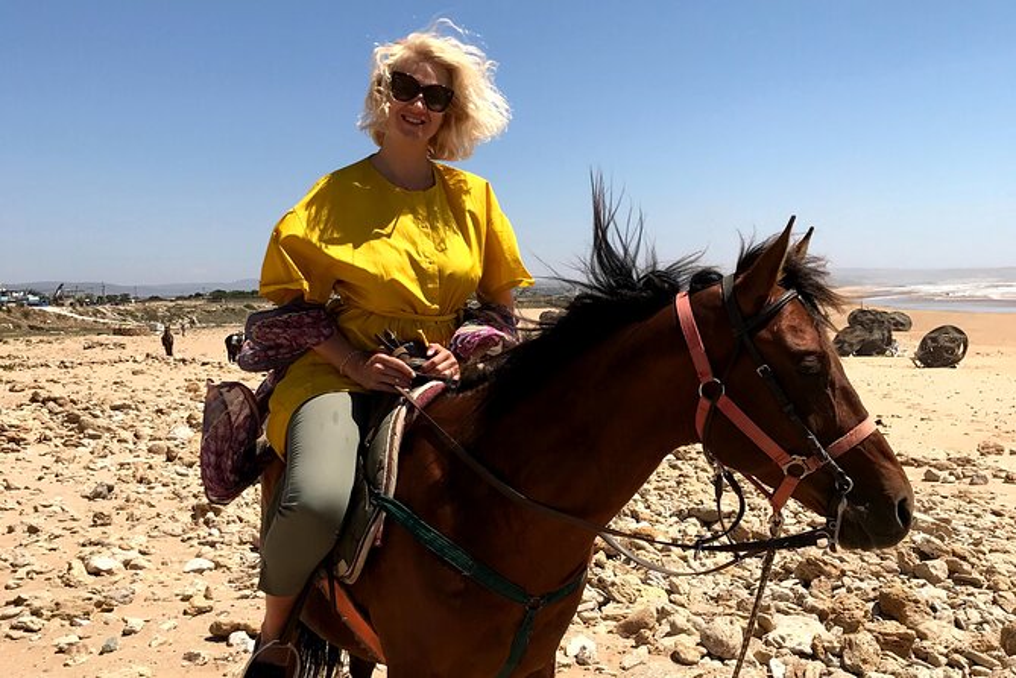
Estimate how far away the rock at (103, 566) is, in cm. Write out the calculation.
Edge pixels: (85, 567), (121, 563)
Real size ≈ 27.3 cm
Apparent size = sqrt((121 - 85)^2 + (567 - 563)^2) = 36 px
Focal length ≈ 740 px
Depth = focal length * real size / apparent size = 740 * 27.3 / 36 = 561.2 cm
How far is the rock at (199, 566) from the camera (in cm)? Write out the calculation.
Edge pixels: (184, 565), (215, 565)
Real size ≈ 23.7 cm
Apparent size = 215 - 184 = 31 px
Depth = focal length * real size / apparent size = 740 * 23.7 / 31 = 565.7 cm
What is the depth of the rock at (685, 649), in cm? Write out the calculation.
Edge pixels: (670, 652), (705, 652)
Real size ≈ 20.5 cm
Apparent size = 705 - 670 = 35 px
Depth = focal length * real size / apparent size = 740 * 20.5 / 35 = 433.4 cm
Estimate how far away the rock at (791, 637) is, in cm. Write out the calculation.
Edge pixels: (767, 633), (825, 633)
Real size ≈ 34.8 cm
Apparent size = 825 - 767 = 58 px
Depth = focal length * real size / apparent size = 740 * 34.8 / 58 = 444.0 cm
